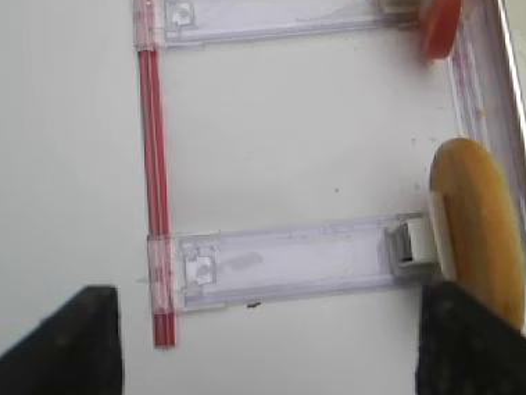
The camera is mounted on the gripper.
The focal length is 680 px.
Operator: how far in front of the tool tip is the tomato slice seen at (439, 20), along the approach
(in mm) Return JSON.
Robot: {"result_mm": 216}
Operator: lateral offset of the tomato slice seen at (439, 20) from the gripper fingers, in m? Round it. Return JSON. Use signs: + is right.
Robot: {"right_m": 0.08}
